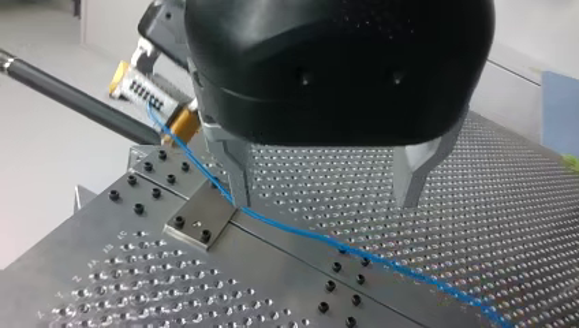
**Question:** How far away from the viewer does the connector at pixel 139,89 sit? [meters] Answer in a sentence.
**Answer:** The camera is separated from the connector at pixel 139,89 by 0.281 meters.

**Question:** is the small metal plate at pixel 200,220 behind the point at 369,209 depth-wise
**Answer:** Nope

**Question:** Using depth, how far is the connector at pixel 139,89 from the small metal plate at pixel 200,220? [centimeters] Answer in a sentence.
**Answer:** The connector at pixel 139,89 and the small metal plate at pixel 200,220 sit about 18.9 centimeters from each other.

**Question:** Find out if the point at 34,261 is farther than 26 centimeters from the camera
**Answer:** Yep

